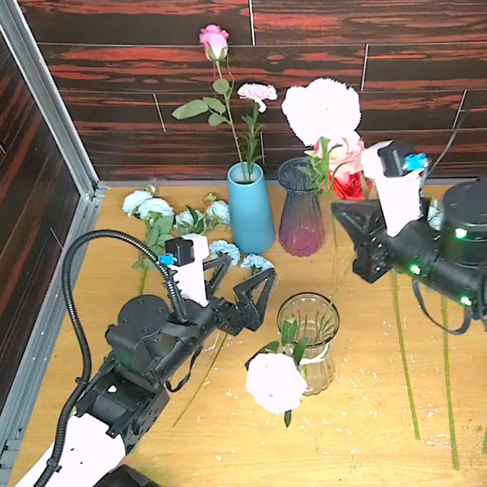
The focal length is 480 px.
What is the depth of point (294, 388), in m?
0.49
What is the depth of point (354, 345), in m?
0.95
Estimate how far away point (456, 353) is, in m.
0.94
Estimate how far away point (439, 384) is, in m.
0.90
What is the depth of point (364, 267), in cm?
50.7
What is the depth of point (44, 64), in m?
1.00
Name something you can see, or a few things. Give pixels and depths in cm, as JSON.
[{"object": "teal ceramic vase", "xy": [251, 223], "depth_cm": 100.4}, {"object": "pink rose bud stem", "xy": [214, 38], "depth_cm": 86.1}]
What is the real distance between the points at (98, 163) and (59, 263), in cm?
26.6
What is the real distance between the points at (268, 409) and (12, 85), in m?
0.85
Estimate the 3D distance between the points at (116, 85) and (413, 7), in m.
0.62
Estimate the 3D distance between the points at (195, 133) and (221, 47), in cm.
30.8
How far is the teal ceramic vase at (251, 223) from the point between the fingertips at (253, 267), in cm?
30.3
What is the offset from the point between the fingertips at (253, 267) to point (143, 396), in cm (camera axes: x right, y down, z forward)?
-11.5, 13.6, -15.7
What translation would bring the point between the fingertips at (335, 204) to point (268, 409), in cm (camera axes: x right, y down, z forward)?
-7.5, 21.3, -9.6
